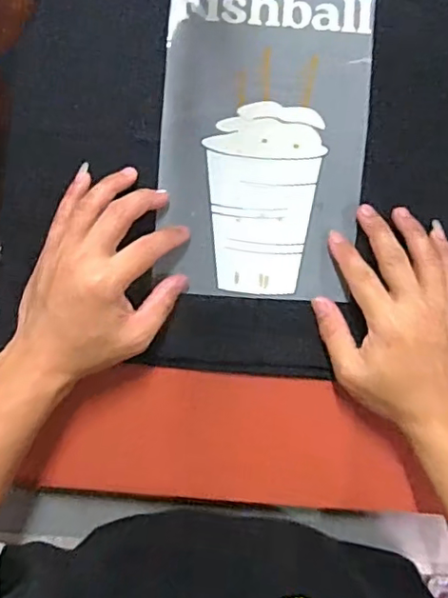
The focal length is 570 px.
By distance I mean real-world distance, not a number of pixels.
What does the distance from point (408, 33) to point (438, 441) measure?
322mm

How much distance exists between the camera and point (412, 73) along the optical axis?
1.511 feet

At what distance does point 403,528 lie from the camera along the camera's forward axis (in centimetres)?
50.9

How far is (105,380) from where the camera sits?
1.492ft

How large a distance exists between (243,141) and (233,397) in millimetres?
208

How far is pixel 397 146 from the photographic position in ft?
1.546

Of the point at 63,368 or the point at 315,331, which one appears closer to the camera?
the point at 63,368

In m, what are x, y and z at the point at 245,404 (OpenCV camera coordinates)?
(0.018, 0.083, 0.480)

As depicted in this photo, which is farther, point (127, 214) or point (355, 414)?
point (355, 414)

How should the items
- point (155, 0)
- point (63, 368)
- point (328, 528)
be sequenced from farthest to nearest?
1. point (328, 528)
2. point (155, 0)
3. point (63, 368)

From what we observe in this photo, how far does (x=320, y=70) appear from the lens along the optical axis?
0.446 meters

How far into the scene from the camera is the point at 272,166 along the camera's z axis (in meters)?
0.453

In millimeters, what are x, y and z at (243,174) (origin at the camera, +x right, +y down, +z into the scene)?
(16, -101, 453)

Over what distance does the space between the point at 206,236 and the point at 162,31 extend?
0.176 metres

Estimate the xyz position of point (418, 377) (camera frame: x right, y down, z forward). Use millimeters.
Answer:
(141, 54, 427)

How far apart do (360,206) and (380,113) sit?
0.086m

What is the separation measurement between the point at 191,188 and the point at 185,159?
0.023m

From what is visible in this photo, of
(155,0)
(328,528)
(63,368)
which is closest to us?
(63,368)

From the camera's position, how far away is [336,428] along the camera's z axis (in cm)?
48.1

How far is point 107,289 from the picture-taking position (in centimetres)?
39.3

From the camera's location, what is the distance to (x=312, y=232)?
1.506 ft

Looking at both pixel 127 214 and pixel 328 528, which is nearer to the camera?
pixel 127 214

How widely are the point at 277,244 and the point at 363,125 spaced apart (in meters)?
0.120
